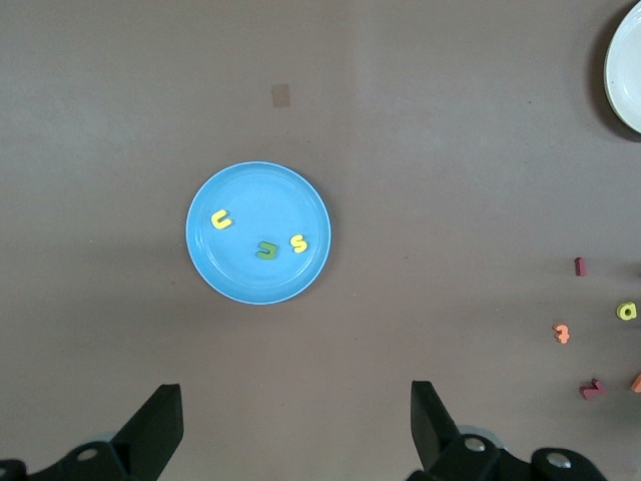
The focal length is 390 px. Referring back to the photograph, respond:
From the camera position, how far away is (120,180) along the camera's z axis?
21.21 inches

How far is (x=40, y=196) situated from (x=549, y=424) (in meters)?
0.849

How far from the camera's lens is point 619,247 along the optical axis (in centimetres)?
57.7

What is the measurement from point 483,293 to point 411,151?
239 millimetres

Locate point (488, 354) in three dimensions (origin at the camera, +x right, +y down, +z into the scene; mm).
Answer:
(257, 170, 602)

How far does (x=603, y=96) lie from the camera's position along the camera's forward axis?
0.539 m

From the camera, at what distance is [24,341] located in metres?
0.577

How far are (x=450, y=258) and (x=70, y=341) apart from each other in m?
0.581

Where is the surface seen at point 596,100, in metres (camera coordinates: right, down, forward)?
(0.382, -0.202, 0.539)

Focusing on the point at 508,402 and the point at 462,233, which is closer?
the point at 462,233

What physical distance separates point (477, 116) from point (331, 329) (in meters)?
0.370

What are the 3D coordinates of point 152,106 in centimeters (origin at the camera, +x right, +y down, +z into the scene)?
(-23.2, -18.7, 52.3)

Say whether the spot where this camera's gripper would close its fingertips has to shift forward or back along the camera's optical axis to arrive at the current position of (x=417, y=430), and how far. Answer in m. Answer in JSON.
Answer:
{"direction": "back", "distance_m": 0.026}

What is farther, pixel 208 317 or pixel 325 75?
pixel 208 317

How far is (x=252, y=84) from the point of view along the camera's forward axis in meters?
0.521

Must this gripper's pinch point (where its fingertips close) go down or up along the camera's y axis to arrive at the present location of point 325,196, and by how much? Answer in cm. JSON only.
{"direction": "up", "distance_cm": 13.0}

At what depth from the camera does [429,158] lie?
0.546 m

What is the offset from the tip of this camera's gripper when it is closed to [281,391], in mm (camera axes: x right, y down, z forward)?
(-55, 165, 438)

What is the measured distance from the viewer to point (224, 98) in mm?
523

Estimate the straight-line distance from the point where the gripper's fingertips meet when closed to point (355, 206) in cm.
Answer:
41.1

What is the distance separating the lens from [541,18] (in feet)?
1.700

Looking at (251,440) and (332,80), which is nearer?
(332,80)

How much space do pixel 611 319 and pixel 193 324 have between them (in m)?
0.641

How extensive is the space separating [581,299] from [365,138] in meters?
0.412

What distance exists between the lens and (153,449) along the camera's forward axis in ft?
0.406
